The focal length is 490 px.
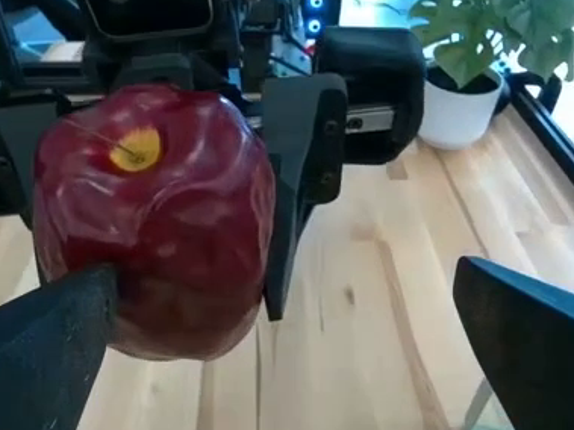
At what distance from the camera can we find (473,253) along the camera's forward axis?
49.0cm

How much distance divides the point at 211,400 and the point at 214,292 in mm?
285

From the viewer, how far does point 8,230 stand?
489 mm

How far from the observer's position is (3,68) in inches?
26.23

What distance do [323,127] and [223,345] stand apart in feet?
0.265

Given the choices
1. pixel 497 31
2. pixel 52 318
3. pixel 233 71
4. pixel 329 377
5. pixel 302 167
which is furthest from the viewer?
pixel 497 31

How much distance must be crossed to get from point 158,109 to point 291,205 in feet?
0.160

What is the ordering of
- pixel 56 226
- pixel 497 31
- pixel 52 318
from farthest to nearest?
pixel 497 31 → pixel 56 226 → pixel 52 318

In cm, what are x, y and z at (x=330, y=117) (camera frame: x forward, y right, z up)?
(16.8, 1.5, 3.3)

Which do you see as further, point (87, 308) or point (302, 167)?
point (302, 167)

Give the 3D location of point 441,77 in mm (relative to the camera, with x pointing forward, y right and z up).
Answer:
(583, 178, 159)

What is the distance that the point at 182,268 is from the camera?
4.28 inches

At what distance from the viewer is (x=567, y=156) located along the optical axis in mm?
591

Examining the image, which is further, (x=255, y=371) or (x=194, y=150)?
(x=255, y=371)

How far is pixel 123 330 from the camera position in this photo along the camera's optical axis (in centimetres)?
11.7

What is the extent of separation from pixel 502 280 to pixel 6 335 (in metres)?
0.084

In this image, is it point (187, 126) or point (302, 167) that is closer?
point (187, 126)

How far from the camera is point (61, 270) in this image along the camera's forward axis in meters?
0.112

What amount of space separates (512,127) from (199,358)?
2.082 ft

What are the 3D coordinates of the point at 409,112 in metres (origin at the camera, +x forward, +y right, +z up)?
(0.188, 0.046, 0.038)

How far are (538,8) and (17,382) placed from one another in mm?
519

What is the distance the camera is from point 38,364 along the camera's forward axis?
0.074 meters

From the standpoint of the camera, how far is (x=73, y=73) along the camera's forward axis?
0.714 m
